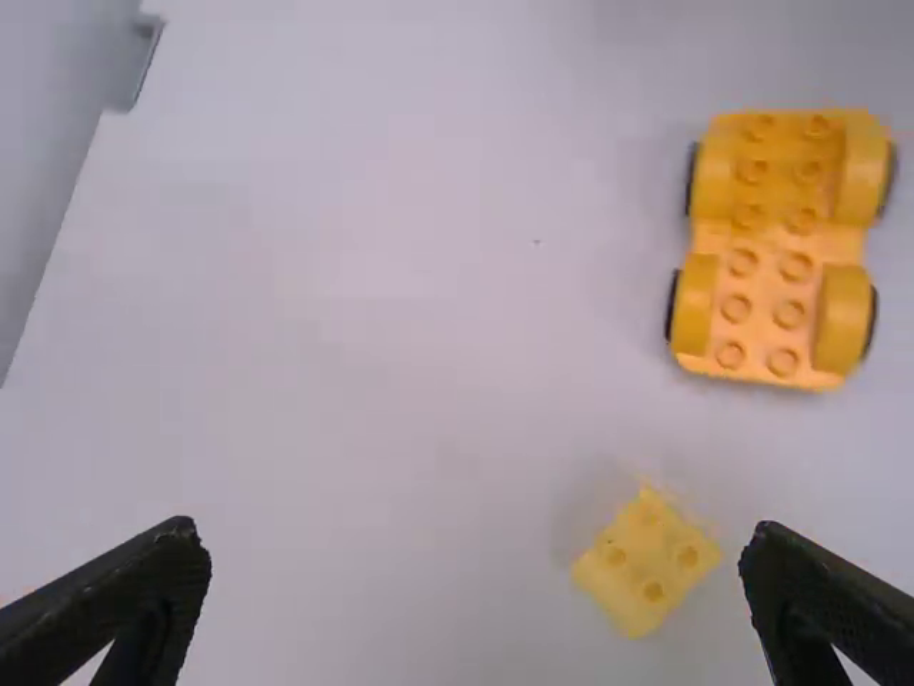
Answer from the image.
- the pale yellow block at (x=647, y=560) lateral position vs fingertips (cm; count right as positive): 5.9
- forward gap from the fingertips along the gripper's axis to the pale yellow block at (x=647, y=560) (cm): 6.6
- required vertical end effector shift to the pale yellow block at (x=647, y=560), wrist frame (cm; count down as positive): 7.4
